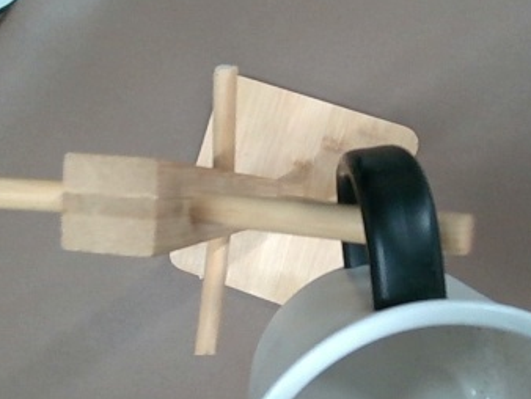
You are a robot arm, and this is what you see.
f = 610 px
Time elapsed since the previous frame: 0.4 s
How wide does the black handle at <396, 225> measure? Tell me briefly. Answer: 0.6 inches or so.
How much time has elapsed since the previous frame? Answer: 0.4 s
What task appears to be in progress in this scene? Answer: Hanging a mug on a wooden rack
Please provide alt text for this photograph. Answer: A mug hangs by its handle from a peg of a wooden stand, viewed from above.
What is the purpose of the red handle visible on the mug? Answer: The handle is black rather than red, and it serves for holding the mug or hanging it up.
